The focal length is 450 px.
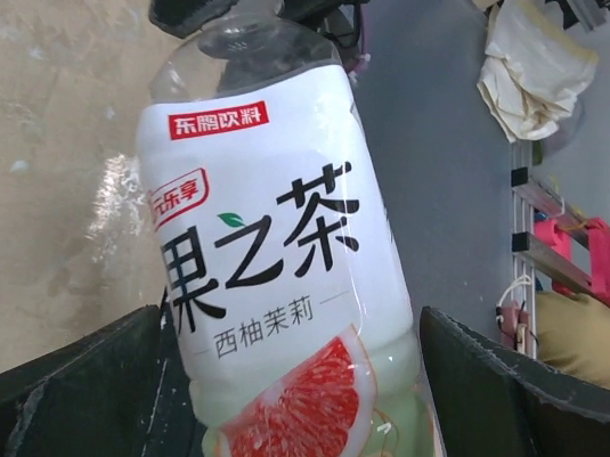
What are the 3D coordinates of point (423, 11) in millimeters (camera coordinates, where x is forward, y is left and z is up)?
(623, -166, 302)

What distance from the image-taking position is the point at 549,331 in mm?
675

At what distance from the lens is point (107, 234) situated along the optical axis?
0.966 ft

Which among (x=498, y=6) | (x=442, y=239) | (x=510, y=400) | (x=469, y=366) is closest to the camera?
(x=510, y=400)

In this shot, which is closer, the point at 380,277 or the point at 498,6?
the point at 380,277

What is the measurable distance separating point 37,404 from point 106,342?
29 millimetres

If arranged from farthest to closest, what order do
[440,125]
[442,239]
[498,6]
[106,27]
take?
[498,6]
[440,125]
[442,239]
[106,27]

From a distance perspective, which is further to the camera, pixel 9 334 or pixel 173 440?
pixel 173 440

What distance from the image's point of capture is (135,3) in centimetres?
33.9

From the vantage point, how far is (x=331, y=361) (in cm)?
11.9

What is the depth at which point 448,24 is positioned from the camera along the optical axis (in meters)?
0.664

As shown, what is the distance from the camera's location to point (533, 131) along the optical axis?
0.740 metres

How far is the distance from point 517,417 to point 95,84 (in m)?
0.322

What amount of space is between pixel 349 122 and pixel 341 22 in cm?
41.1

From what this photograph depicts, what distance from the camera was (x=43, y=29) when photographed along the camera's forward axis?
11.52 inches

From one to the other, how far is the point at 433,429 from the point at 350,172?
8.0cm

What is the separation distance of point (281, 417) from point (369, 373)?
27 millimetres

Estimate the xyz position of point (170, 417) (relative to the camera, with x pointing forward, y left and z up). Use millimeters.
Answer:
(294, 90, -127)

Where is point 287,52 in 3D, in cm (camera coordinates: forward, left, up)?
(12.6, 0.5, 4.9)

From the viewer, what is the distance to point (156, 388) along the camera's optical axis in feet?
0.962

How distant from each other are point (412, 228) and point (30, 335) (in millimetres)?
386

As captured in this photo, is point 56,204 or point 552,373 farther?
point 56,204

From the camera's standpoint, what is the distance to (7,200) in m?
0.261
